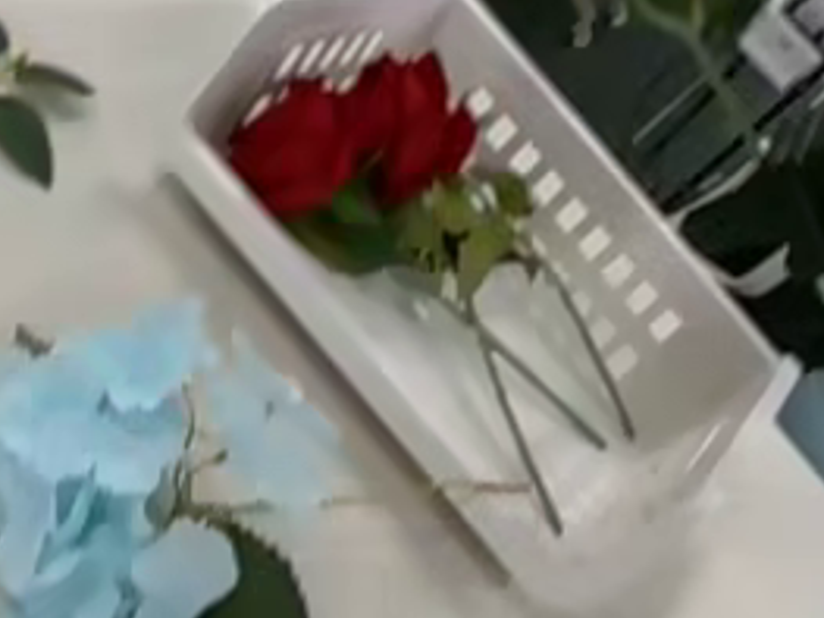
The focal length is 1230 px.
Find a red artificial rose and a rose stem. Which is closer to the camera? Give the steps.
Red artificial rose: at (302, 149), depth ~ 69.7 cm
Rose stem: at (468, 309), depth ~ 77.3 cm
Compare the depths: 69.7 < 77.3
Closer to the camera: red artificial rose
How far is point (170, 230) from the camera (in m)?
0.679
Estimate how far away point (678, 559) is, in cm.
82.5
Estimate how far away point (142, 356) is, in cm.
47.6
